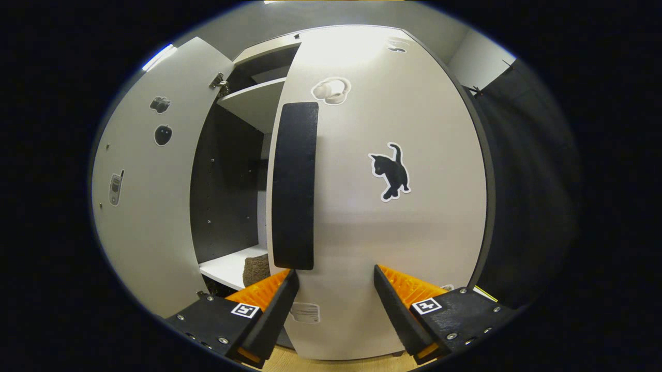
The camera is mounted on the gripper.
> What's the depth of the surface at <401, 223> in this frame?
15.2 cm
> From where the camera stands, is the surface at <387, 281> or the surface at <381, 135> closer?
the surface at <387, 281>
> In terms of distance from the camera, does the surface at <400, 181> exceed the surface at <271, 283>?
yes
